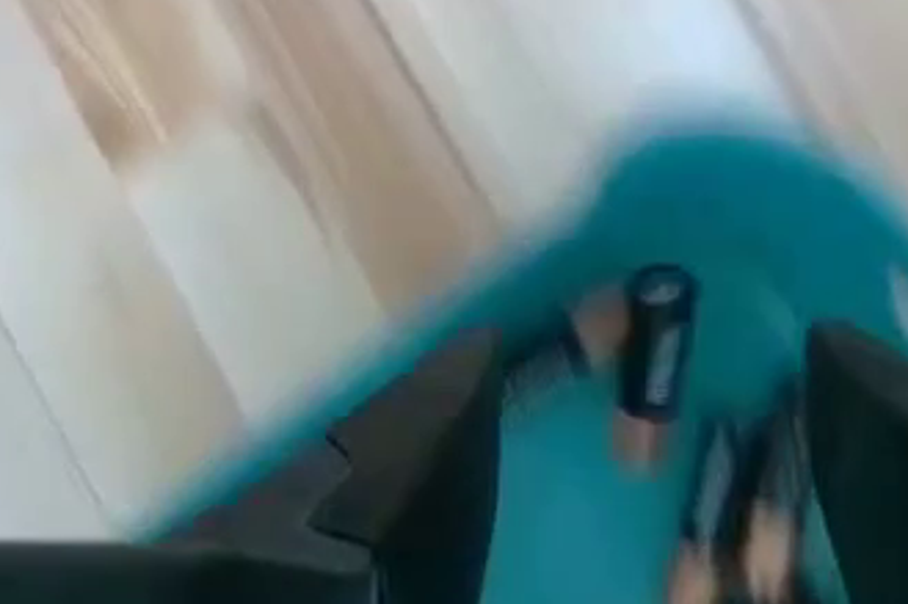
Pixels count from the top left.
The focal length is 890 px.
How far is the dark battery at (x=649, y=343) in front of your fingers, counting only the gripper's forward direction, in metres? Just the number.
0.074
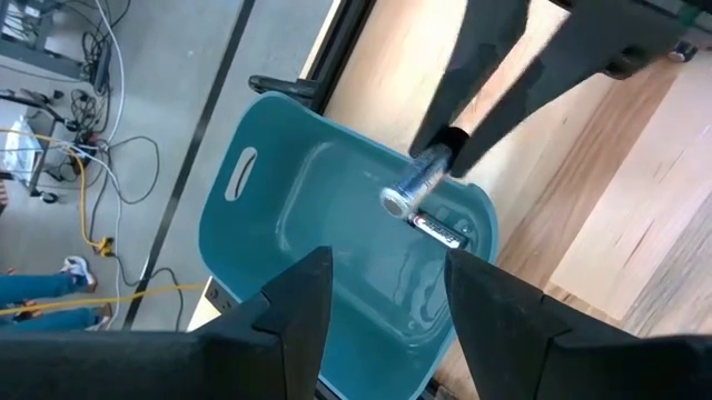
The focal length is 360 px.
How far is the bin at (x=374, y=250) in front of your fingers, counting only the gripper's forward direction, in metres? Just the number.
0.167
